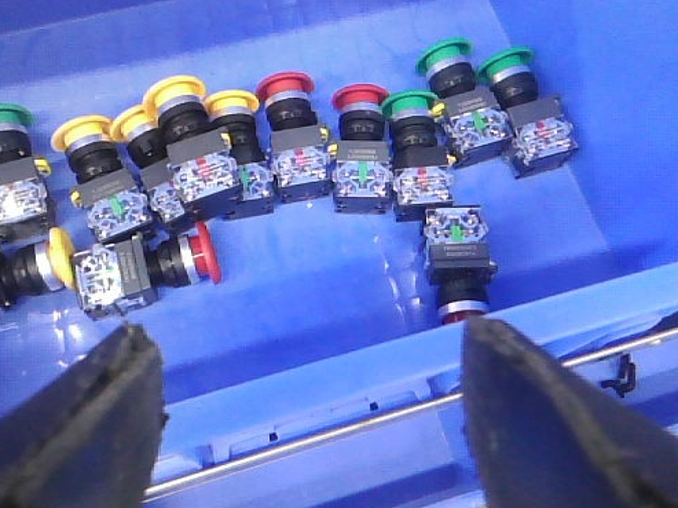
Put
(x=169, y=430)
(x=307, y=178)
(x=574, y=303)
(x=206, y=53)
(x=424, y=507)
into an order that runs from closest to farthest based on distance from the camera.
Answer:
(x=169, y=430) → (x=574, y=303) → (x=424, y=507) → (x=307, y=178) → (x=206, y=53)

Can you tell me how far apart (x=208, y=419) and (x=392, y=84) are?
0.30m

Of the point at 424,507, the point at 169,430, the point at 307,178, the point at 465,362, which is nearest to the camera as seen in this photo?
the point at 465,362

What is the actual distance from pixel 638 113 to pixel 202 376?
0.28 metres

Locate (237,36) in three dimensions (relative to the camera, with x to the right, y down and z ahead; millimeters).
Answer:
(-70, -150, 459)

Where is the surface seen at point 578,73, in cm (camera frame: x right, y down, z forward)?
(14.3, -10.8, 41.0)

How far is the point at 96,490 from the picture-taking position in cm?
8.7

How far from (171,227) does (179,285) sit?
34mm

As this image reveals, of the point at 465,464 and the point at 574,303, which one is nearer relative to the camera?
the point at 574,303

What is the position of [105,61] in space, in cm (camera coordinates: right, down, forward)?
(-15.7, -12.9, 44.2)

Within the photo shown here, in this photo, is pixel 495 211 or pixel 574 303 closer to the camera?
pixel 574 303

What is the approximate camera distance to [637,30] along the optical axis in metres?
0.35

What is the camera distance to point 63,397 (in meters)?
0.09

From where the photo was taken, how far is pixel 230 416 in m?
0.23

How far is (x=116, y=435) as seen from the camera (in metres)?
0.09

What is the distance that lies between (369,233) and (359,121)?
6.9cm

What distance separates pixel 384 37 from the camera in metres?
0.47

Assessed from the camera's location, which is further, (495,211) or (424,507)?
(495,211)

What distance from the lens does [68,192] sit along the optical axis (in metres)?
0.40

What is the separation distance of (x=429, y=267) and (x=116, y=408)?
0.31m

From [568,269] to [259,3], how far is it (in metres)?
0.27

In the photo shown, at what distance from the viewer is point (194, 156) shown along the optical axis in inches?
14.46

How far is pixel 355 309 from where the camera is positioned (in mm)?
404
